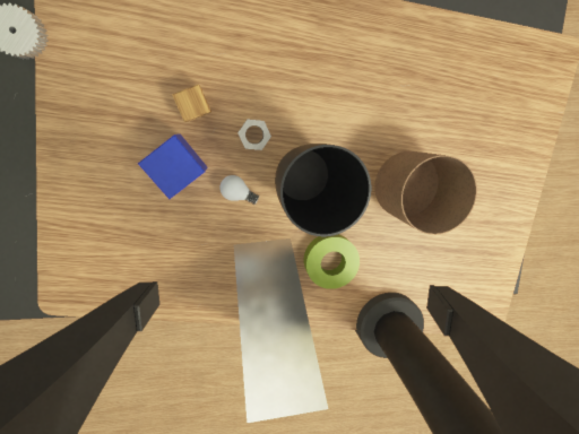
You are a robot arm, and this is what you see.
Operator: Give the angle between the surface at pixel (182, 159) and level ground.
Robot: approximately 0°
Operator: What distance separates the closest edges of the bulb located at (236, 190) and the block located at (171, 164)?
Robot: approximately 0.8 inches
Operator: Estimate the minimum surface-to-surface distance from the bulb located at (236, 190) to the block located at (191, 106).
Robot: approximately 2.8 inches
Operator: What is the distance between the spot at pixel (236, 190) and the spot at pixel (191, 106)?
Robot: approximately 3.9 inches
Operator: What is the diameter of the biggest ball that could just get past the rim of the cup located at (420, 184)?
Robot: approximately 3.3 inches
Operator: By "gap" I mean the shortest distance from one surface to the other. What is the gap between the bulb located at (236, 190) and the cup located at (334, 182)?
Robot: approximately 0.9 inches
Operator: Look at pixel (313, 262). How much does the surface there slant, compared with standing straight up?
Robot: approximately 89°
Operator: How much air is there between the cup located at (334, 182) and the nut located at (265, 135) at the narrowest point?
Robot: approximately 0.9 inches
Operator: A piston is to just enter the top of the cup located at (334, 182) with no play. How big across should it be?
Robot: approximately 3.1 inches
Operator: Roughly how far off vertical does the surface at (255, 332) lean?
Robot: approximately 31°
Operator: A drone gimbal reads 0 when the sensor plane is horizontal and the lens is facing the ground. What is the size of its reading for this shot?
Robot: approximately 16°
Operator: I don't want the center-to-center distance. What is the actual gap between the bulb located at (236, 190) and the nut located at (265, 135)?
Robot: approximately 1.3 inches
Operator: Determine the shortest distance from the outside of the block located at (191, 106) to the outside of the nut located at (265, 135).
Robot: approximately 1.4 inches
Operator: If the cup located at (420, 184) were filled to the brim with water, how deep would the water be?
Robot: approximately 3.0 inches
